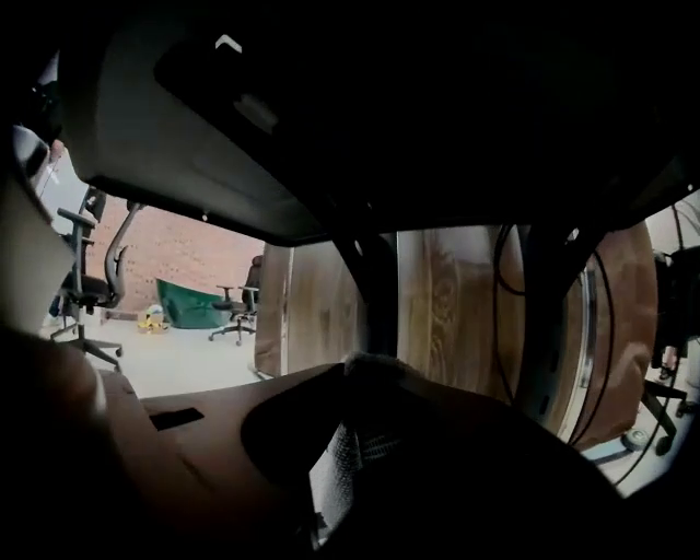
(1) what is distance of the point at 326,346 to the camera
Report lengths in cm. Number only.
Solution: 42.9
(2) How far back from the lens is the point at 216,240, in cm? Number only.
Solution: 293.9
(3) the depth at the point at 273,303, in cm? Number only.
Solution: 68.4
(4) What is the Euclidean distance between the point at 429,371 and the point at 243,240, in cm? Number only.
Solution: 433.3
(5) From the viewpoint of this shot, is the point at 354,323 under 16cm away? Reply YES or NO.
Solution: NO.
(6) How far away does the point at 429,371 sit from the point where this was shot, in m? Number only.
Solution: 0.286
